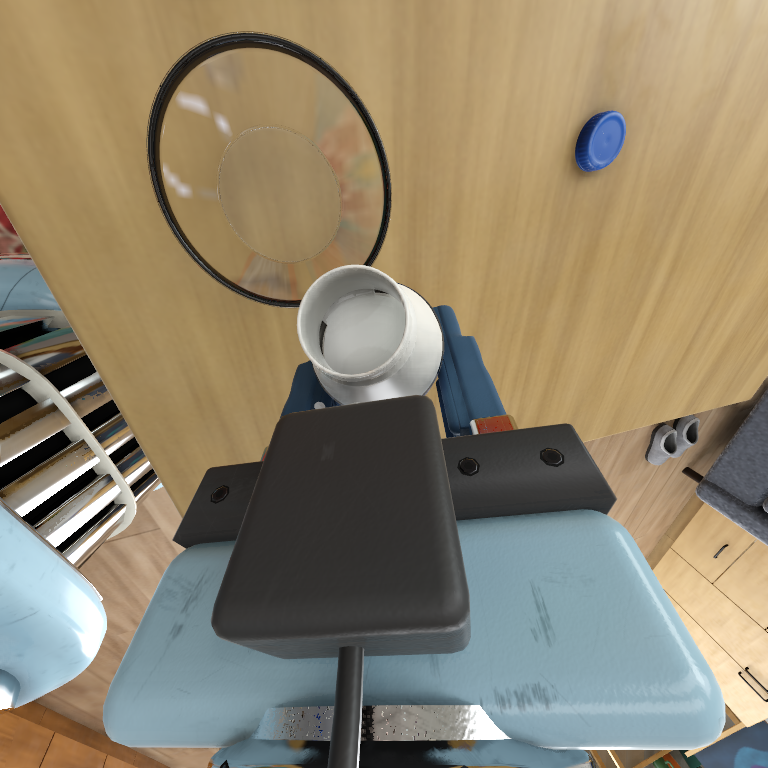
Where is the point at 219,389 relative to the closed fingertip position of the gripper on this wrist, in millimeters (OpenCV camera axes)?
(-126, 27, 71)

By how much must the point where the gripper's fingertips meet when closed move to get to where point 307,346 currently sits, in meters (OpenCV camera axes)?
(-0.021, 0.014, -0.083)

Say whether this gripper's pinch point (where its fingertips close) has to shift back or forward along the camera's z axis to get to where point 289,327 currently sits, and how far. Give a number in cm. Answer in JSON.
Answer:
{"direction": "forward", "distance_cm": 6.3}

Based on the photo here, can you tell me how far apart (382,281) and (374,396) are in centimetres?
3.3

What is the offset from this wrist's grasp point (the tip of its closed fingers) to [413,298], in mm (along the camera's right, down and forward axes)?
(7, -3, -65)

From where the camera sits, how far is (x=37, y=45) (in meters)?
0.131

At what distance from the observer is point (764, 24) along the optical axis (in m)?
0.211

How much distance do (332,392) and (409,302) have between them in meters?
0.040

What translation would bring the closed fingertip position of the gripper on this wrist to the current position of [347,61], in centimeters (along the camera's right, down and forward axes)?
(-2.2, -14.9, 0.4)

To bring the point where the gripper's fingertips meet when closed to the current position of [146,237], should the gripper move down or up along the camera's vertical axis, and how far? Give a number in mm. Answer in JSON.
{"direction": "up", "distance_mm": 61}

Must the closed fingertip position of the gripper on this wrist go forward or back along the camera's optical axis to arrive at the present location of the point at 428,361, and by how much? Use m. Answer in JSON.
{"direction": "back", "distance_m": 0.065}

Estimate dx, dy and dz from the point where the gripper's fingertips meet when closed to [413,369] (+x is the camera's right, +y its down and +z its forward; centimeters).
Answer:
(0.6, 1.9, -7.0)

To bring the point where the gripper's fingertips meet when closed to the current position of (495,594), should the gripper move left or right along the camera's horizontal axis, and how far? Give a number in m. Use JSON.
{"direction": "right", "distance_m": 0.016}

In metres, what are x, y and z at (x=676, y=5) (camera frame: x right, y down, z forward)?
(0.185, -0.239, 0.190)

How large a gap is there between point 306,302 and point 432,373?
4.5 centimetres

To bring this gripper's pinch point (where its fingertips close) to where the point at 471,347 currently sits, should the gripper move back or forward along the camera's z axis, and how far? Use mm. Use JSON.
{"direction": "back", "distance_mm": 42}

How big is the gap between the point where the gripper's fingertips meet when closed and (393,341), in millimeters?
54

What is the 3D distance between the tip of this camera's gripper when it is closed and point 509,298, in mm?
158

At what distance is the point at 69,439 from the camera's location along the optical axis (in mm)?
408

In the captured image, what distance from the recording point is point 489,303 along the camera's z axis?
0.845 feet
